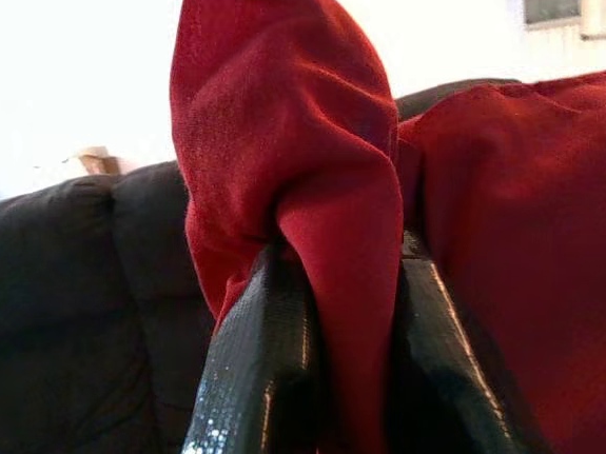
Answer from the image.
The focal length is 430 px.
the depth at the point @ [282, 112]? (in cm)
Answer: roughly 7.3 cm
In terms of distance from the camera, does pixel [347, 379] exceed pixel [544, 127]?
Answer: no
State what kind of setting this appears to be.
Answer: Indoors, by a dark padded sofa or cushion
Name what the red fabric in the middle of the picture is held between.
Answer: The dark gripper's fingers
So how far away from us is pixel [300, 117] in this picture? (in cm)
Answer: roughly 7.2 cm
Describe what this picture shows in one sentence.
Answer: A dark gripper holds up a bunched piece of red cloth in front of a dark padded sofa or cushion, with more red fabric on the right and a bright white background.
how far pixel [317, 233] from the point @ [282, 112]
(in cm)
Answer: roughly 2.3 cm
